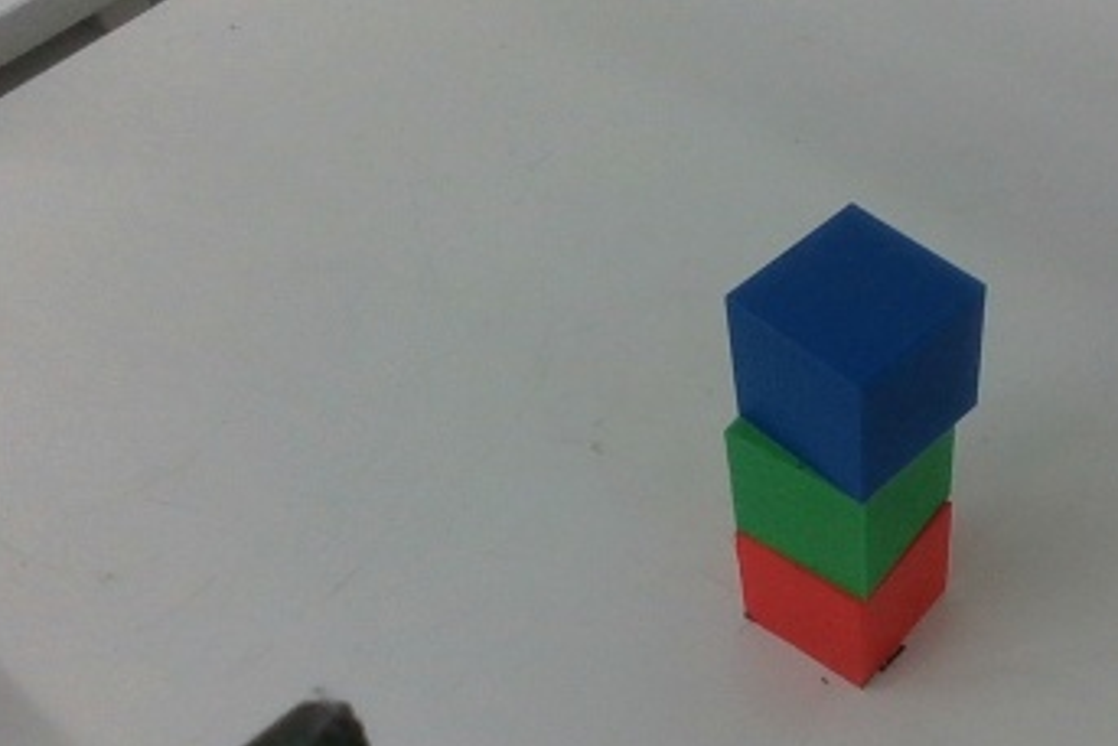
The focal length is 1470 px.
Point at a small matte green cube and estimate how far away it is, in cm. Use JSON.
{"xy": [842, 535], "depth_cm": 43.0}
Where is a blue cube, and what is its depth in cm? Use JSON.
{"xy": [855, 314], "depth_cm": 37.9}
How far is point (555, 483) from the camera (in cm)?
54.4
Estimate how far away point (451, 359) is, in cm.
58.5
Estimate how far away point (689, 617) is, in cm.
50.7
